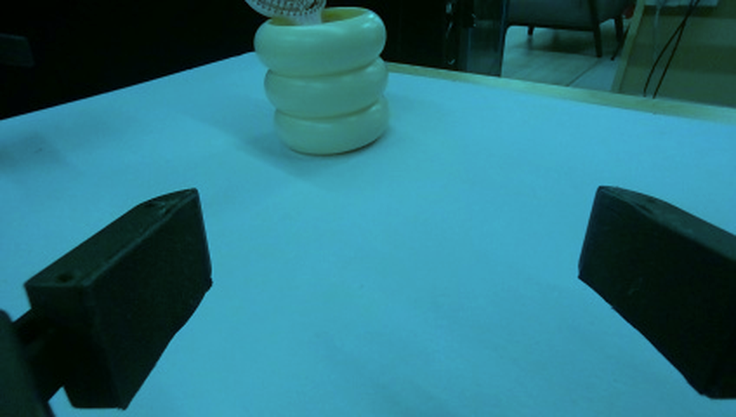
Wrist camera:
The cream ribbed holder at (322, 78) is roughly 10 cm across.
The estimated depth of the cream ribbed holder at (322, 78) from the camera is 28 cm.
